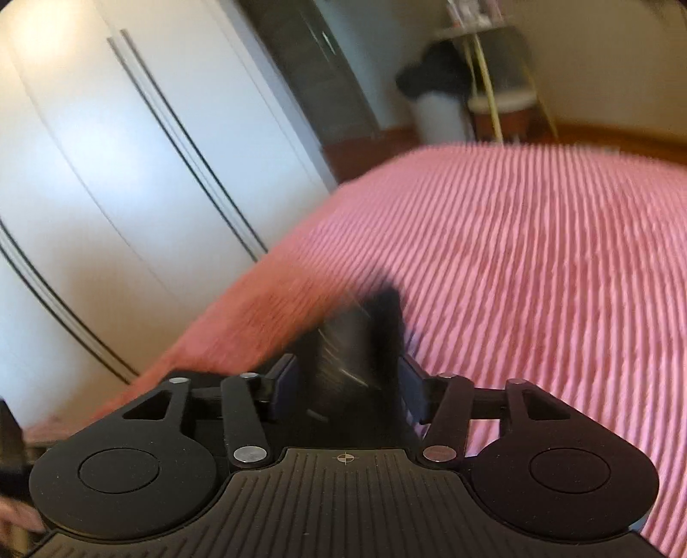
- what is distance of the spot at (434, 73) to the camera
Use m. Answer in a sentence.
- The camera's distance to the spot at (434, 73) comes out to 1.5 m.
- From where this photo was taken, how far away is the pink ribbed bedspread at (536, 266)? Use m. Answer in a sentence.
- From the viewpoint of this photo, the pink ribbed bedspread at (536, 266) is 0.3 m away.
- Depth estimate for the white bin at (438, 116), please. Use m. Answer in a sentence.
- The estimated depth of the white bin at (438, 116) from the camera is 1.7 m.
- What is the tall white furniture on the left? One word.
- Wardrobe
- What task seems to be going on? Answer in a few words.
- Handling dark cloth on a bed
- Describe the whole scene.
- A black two-fingered gripper is over a bed with a pink ribbed cover, with dark cloth between its fingers. White wardrobe doors with dark handle lines stand on the left. In the background are a pale bin with something black on top and a small table with gold-coloured legs.
